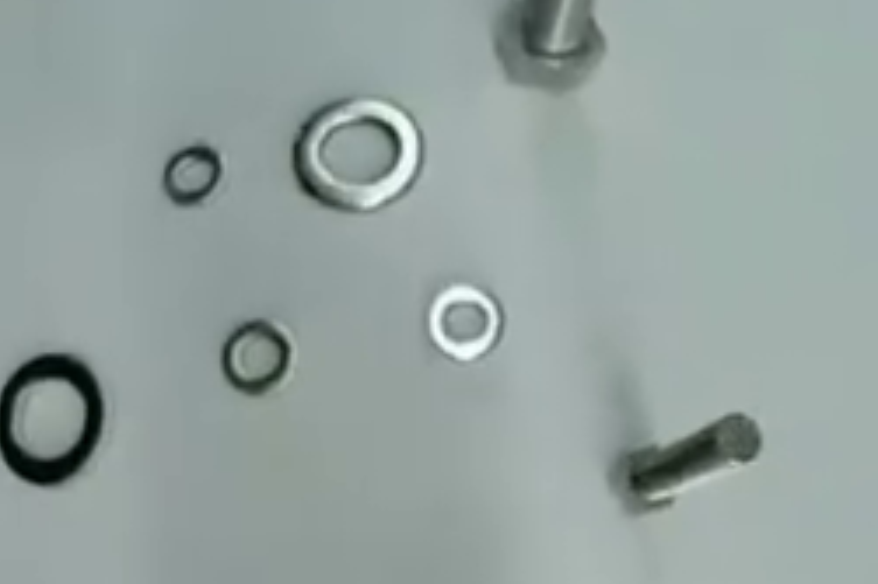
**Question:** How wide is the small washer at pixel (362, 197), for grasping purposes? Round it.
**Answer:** 4 centimetres

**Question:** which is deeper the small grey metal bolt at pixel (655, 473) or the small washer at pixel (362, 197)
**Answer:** the small washer

